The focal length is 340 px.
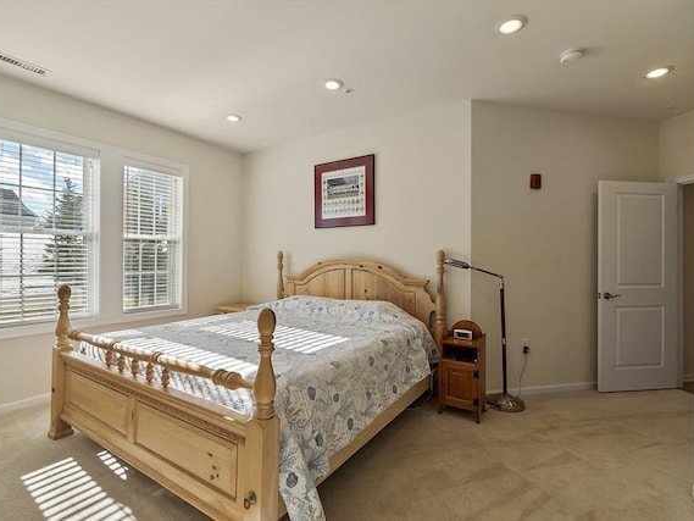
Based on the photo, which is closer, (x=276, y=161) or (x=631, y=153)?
(x=631, y=153)

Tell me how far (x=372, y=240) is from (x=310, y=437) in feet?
7.39

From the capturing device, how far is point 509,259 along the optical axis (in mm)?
3038

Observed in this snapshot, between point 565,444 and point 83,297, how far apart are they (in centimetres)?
411

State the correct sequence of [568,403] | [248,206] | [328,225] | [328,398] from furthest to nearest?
[248,206]
[328,225]
[568,403]
[328,398]

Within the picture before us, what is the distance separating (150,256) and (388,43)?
3.15 m

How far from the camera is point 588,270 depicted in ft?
10.4

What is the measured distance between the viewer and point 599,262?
308 cm

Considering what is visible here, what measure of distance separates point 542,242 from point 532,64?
150cm

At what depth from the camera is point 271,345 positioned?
133 cm

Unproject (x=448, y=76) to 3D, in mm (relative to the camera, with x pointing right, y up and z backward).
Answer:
(782, 1412, -2581)

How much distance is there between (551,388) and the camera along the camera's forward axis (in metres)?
3.09

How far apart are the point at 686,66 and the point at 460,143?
1597 millimetres

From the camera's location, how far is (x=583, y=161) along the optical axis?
317 cm

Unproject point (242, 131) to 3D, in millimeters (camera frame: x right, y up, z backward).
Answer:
(-1149, 1425, -3767)

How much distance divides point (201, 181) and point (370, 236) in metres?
2.20

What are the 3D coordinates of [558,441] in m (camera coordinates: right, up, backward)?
(1.43, -1.22, -2.25)

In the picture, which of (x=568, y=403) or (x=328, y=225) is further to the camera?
(x=328, y=225)

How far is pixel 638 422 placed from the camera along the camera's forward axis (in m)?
2.49

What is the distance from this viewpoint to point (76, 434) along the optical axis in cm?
238

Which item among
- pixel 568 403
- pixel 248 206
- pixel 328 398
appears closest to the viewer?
pixel 328 398

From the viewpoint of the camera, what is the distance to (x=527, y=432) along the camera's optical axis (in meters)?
2.37

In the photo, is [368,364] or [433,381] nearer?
[368,364]
